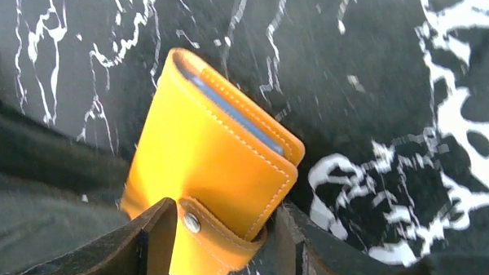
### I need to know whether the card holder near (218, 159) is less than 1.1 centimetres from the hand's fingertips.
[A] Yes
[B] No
B

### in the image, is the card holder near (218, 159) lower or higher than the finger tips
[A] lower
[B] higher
B

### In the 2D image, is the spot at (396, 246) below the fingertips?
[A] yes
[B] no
A

